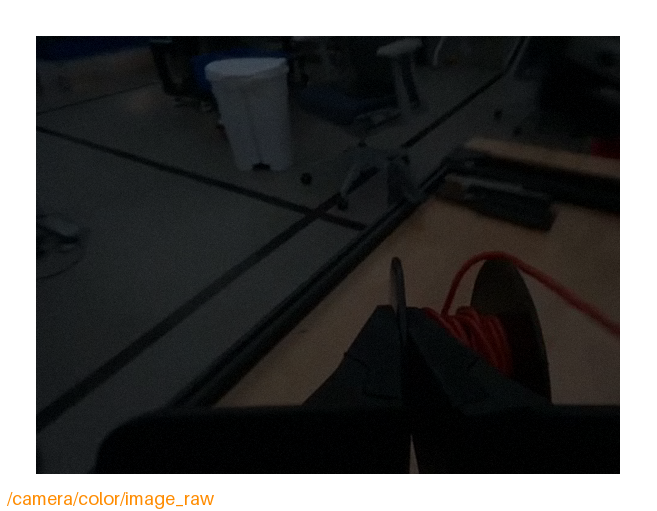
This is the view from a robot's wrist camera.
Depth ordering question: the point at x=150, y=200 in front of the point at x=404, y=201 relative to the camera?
No.

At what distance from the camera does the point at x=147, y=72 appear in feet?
16ft.

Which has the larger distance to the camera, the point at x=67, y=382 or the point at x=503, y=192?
The point at x=67, y=382.

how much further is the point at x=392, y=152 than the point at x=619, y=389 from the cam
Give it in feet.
7ft.

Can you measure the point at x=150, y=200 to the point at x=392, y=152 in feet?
5ft.

